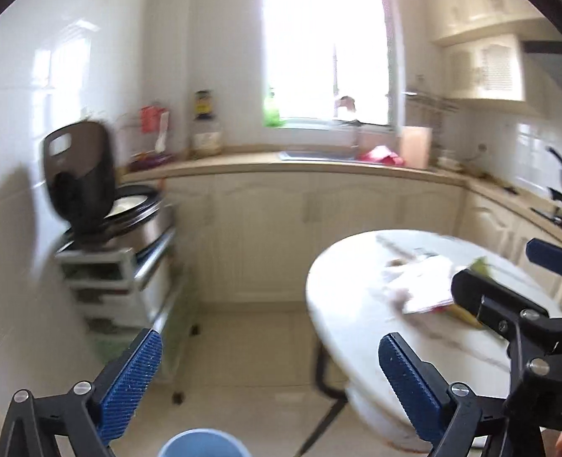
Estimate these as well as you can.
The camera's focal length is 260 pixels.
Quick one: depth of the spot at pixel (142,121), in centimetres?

around 122.9 centimetres

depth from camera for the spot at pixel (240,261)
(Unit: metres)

around 1.401 metres

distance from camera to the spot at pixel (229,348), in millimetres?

around 1178 millimetres

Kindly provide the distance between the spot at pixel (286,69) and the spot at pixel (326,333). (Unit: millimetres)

around 1835 millimetres

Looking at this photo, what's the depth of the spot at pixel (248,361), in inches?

around 43.6 inches

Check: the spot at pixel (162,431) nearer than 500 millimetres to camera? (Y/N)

N

